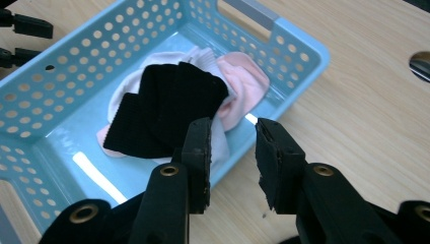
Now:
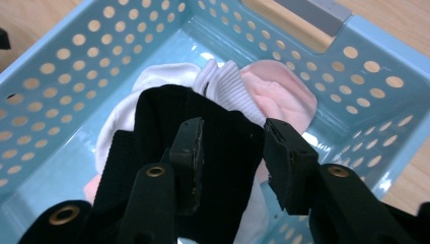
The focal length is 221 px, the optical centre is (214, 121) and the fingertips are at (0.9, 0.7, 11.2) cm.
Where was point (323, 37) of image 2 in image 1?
[265, 31]
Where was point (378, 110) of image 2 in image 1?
[302, 80]
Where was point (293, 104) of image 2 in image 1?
[252, 81]
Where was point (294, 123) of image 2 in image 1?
[253, 94]
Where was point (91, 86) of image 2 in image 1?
[110, 62]
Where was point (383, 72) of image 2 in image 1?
[298, 51]
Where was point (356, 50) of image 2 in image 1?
[282, 38]
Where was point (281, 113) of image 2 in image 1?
[243, 86]
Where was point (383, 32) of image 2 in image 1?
[295, 26]
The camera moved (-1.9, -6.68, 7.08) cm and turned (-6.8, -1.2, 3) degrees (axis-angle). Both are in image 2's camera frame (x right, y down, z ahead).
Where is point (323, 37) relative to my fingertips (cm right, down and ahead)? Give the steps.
In image 1: (265, 31)
Lens distortion: small
Without the rotation = (265, 31) rotated by (6.8, 1.2, -3) degrees = (267, -5)
Shift in x = 267 - 323 = -56 px
Pixels from centre = 267 - 214 = 53 px
Depth = (focal length * move right - pixels from centre * move ahead) / shift = (221 * (-1.9) - 53 * 7.08) / (-56) = (-419.9 - 375.24) / (-56) = -795.14 / (-56) = 14.2 cm
Right of the camera = (x - centre x) * depth / focal length = (323 - 214) * 14.2 / 221 = 7.0 cm
Down from the camera = (y - centre y) * depth / focal length = (37 - 121) * 14.2 / 221 = -5.4 cm
Offset = (right, down, depth) - fingertips = (7.0, -5.4, 14.2) - (0.9, 0.7, 11.2) = (6.1, -6.1, 3.0) cm
Between the fingers? no
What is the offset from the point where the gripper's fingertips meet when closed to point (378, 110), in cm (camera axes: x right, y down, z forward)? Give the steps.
In image 1: (302, 80)
Lens distortion: small
Without the rotation = (302, 80) rotated by (6.8, 1.2, -3) degrees = (307, 47)
Shift in x = 307 - 378 = -71 px
Pixels from centre = 307 - 214 = 93 px
Depth = (focal length * move right - pixels from centre * move ahead) / shift = (221 * (-1.9) - 93 * 7.08) / (-71) = (-419.9 - 658.44) / (-71) = -1078.34 / (-71) = 15.2 cm
Right of the camera = (x - centre x) * depth / focal length = (378 - 214) * 15.2 / 221 = 11.3 cm
Down from the camera = (y - centre y) * depth / focal length = (110 - 121) * 15.2 / 221 = -0.8 cm
Offset = (right, down, depth) - fingertips = (11.3, -0.8, 15.2) - (0.9, 0.7, 11.2) = (10.4, -1.5, 4.0) cm
Between the fingers? no
